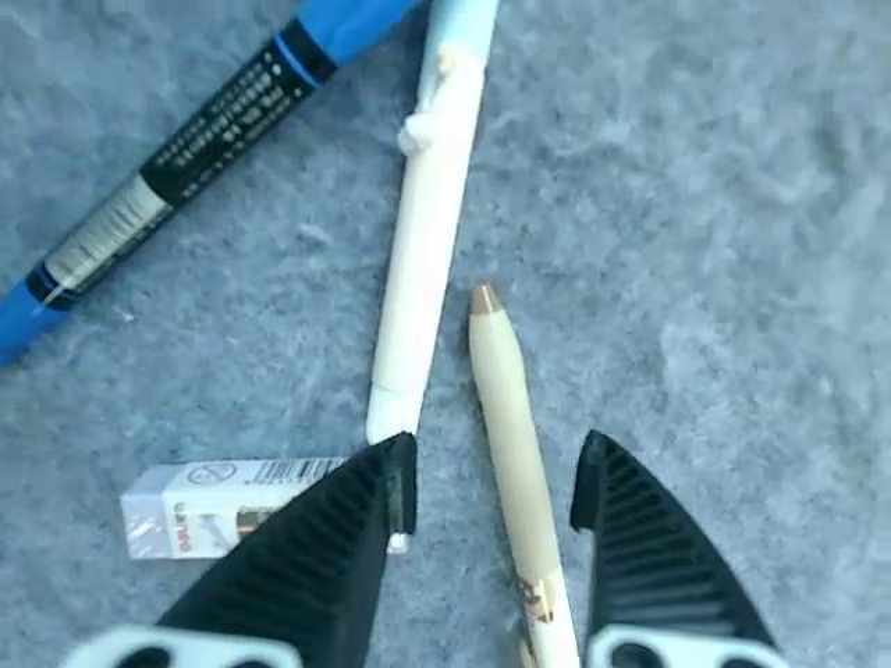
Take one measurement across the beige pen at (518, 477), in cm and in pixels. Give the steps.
Actual size ~ 1.1 cm
Endpoints: (497, 482), (545, 473)
Apparent size = sqrt((545 - 497)**2 + (482 - 473)**2) = 49 px
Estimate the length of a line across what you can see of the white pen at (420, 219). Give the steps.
Actual size ~ 1.2 cm
Endpoints: (399, 215), (457, 226)
Apparent size = sqrt((457 - 399)**2 + (226 - 215)**2) = 59 px
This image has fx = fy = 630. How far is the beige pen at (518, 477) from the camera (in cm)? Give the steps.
Depth = focal length * actual size / apparent size = 630 * 1.1 / 49 = 14.1 cm
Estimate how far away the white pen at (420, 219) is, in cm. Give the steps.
Depth = focal length * actual size / apparent size = 630 * 1.2 / 59 = 12.8 cm
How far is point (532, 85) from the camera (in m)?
0.126
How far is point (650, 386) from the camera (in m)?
0.142
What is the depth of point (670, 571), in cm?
9.0
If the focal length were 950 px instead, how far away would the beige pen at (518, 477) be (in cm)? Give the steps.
Depth = focal length * actual size / apparent size = 950 * 1.1 / 49 = 21.3 cm
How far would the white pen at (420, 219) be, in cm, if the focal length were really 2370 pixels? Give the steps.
Depth = focal length * actual size / apparent size = 2370 * 1.2 / 59 = 48.2 cm
